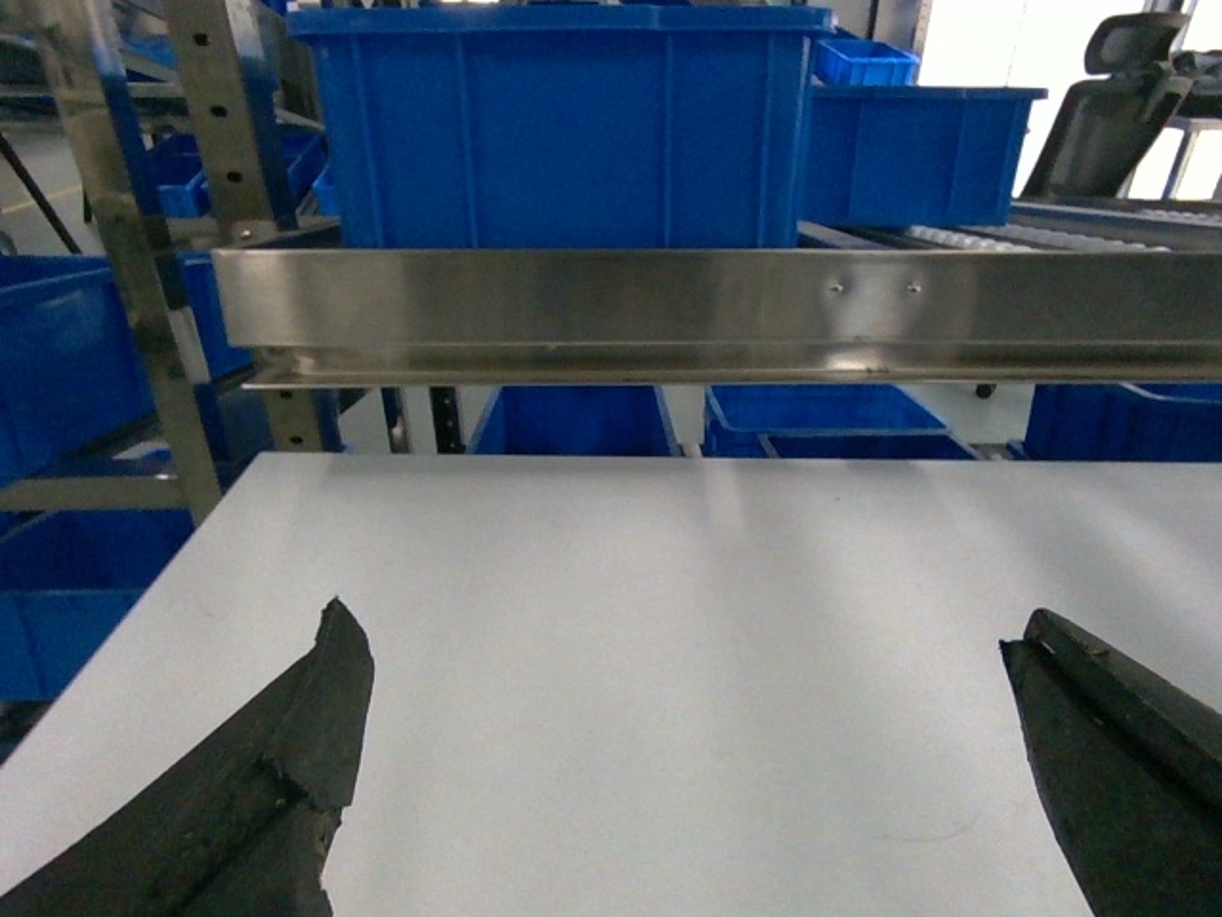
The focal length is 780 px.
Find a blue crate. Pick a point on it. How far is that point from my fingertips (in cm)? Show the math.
Where the fingertips would meet: at (690, 651), depth ≈ 10.0 cm
Blue crate: at (558, 125), depth ≈ 51.1 cm
Ahead = object depth - fingertip depth = 51.1 - 10.0 = 41.1 cm
Right of the fingertips ≈ -5.2 cm
Down from the fingertips ≈ -25.6 cm
Straight-line distance = sqrt(ahead^2 + right^2 + down^2) = sqrt(41.1^2 + (-5.2)^2 + (-25.6)^2) = 48.7 cm
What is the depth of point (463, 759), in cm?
38.6
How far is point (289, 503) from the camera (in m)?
0.597
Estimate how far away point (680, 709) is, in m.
0.414
